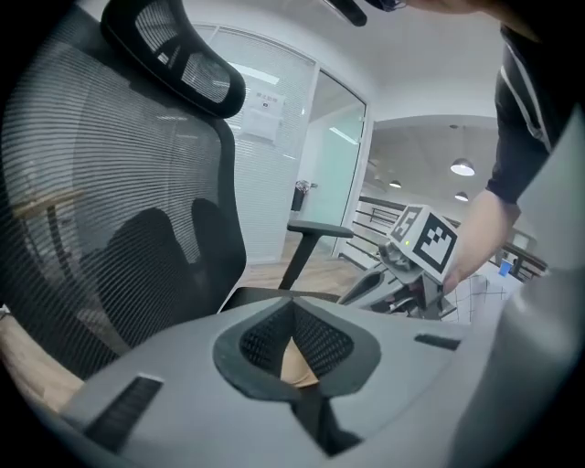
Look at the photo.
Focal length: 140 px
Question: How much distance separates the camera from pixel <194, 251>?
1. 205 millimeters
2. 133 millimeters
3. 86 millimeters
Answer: 1

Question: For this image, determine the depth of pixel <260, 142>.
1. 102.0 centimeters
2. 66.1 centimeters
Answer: 1

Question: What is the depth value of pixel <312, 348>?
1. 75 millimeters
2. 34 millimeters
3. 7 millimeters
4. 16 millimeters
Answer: 1

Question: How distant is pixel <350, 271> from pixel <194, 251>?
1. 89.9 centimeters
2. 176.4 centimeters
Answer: 2

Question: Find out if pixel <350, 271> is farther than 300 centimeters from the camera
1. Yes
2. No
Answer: 2

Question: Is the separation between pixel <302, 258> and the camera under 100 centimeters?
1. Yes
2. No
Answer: 1

